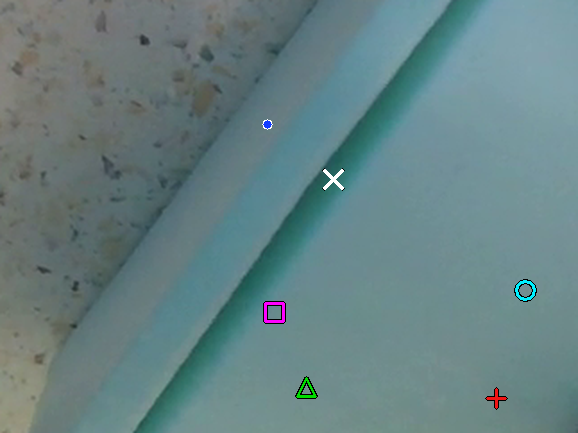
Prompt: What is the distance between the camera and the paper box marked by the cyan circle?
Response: Approximately 8.9 centimetres

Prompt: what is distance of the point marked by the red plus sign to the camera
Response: Approximately 9.4 centimetres

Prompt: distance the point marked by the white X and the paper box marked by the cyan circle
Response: Approximately 3.0 centimetres

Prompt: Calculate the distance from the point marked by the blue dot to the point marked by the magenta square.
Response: Approximately 2.2 centimetres

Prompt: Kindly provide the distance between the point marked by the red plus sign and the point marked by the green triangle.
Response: Approximately 2.6 centimetres

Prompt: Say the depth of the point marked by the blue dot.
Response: Approximately 8.3 centimetres

